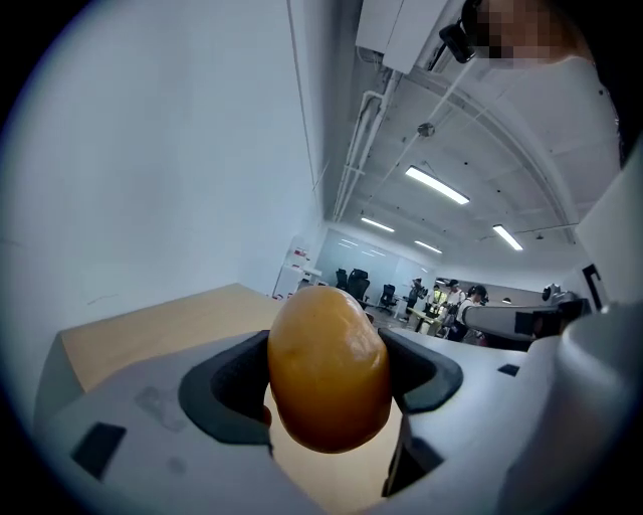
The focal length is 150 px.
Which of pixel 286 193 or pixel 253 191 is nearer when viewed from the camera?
pixel 253 191

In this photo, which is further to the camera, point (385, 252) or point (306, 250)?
point (385, 252)

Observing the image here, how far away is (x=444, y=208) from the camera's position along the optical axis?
3.258 meters

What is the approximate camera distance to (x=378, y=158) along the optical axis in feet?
9.128

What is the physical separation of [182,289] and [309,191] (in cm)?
191.1

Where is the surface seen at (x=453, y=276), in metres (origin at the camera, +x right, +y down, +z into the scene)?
(4.421, 0.626, 4.157)

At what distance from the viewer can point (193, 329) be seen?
0.383 m

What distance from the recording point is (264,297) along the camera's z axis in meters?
0.946

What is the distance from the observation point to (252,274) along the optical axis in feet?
4.009

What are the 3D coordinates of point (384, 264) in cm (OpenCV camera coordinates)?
(199.7, 21.0, 468.2)

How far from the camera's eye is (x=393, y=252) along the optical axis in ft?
15.238

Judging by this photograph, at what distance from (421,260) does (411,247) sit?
560 millimetres

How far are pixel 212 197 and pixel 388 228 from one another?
4.734 meters

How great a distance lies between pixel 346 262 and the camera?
4768 mm

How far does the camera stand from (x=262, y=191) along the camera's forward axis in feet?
2.941

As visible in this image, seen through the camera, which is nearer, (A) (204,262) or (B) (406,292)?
(A) (204,262)

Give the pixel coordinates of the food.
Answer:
(329,367)

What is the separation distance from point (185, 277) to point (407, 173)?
2.604 metres
